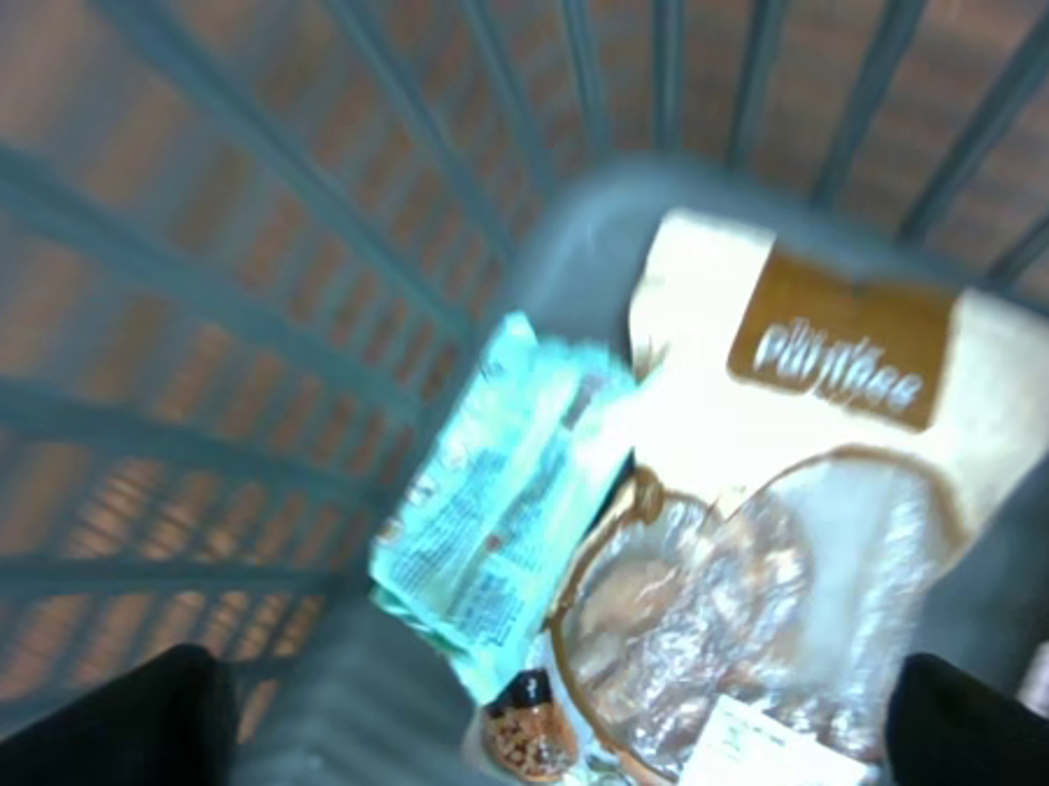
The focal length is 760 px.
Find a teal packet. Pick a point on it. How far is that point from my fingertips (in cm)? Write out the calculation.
Where the fingertips would meet: at (548, 687), depth ≈ 9.5 cm
Teal packet: at (484, 531), depth ≈ 26.0 cm
Ahead = object depth − fingertip depth = 26.0 − 9.5 = 16.5 cm
Right of the fingertips ≈ -2.4 cm
Down from the fingertips ≈ 0.5 cm
Total distance = √(ahead² + right² + down²) = √(16.5² + (-2.4)² + 0.5²) = 16.7 cm
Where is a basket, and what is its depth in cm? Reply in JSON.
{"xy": [189, 217], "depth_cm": 15.2}
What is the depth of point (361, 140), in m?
0.18
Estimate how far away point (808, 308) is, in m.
0.27
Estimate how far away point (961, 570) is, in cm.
25.5
